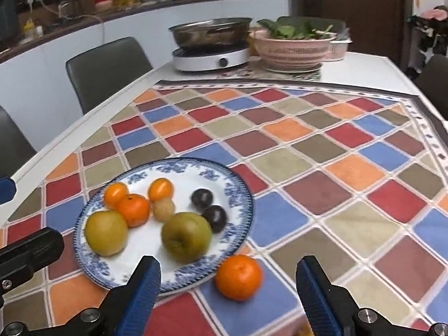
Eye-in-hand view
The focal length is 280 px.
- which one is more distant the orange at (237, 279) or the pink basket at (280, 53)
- The pink basket
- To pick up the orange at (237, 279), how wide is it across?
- 1.6 in
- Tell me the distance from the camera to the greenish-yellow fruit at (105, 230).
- 10.2 in
